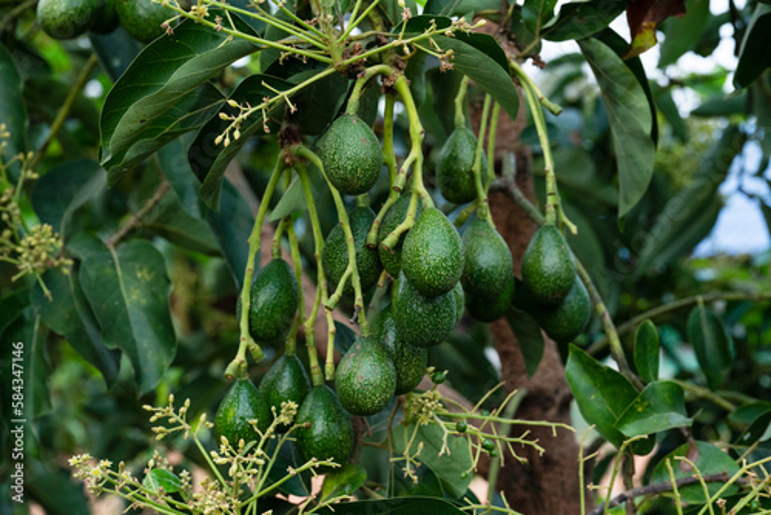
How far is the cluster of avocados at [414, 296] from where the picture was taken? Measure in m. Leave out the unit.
1.20
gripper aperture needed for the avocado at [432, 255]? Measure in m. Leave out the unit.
0.06
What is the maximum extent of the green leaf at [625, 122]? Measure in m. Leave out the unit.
0.19
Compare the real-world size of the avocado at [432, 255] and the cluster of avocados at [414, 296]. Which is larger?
cluster of avocados
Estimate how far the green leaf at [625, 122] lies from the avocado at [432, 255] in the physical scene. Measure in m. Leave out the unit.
0.45
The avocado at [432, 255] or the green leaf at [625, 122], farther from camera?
green leaf
